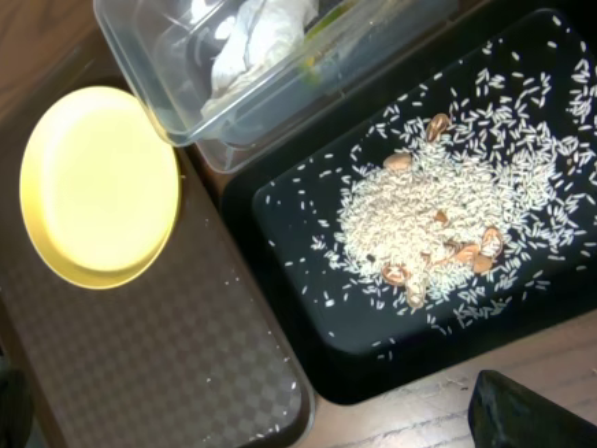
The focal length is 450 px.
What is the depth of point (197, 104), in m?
0.336
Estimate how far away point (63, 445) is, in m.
0.470
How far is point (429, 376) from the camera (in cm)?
31.4
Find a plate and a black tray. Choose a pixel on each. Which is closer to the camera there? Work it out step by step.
Plate: pixel (99, 165), depth: about 42.5 cm
Black tray: pixel (356, 367), depth: about 34.6 cm
Comparison: 34.6 < 42.5
Closer to the camera: black tray
